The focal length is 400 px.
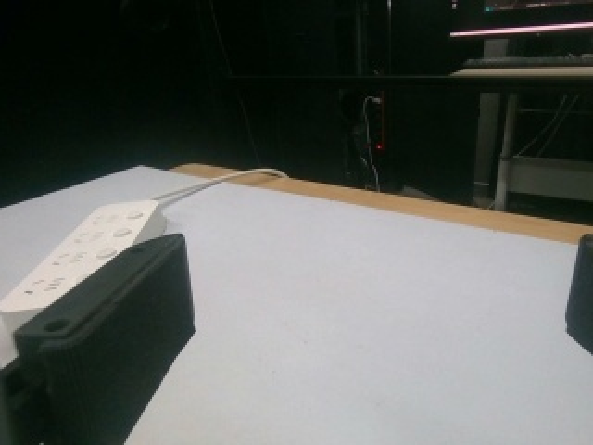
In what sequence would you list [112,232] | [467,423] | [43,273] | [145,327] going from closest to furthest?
[145,327], [467,423], [43,273], [112,232]

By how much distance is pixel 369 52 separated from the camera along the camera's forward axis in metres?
2.11

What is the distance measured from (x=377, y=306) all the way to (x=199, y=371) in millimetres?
133

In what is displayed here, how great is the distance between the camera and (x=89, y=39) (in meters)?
1.22

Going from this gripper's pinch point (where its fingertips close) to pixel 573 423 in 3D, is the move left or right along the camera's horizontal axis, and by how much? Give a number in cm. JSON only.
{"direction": "right", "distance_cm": 12.3}

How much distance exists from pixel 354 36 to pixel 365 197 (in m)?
1.35

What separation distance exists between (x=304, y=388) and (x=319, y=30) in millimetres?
1621

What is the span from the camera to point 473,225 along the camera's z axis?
0.43m

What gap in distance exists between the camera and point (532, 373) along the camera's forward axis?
226 mm

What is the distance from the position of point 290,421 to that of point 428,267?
7.47 inches

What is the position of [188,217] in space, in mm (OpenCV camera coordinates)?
(-130, -6, 502)

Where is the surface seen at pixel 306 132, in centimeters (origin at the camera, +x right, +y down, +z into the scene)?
(4.7, -38.2, 171.3)

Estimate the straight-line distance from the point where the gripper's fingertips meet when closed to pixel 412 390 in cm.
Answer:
15.1

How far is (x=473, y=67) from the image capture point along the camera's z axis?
4.447 ft

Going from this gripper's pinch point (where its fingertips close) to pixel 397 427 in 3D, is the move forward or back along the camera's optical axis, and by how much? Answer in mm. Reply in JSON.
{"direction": "forward", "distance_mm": 93}

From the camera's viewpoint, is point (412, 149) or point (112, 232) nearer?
point (112, 232)

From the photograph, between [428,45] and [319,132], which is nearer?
[319,132]

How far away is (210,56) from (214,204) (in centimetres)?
121.9

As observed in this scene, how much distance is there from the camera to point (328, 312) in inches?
11.83

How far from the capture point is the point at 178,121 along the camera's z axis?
156.3cm

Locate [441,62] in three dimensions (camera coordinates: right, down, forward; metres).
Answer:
(0.708, -0.780, 1.896)

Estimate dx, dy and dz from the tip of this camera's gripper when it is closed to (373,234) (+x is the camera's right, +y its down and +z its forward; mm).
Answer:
(62, 4, 306)

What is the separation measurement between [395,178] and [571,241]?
198.5 centimetres

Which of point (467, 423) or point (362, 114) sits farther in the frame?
point (362, 114)

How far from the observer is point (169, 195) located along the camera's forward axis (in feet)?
1.87

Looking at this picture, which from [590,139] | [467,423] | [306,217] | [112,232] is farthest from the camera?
[590,139]

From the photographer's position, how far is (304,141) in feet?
5.67
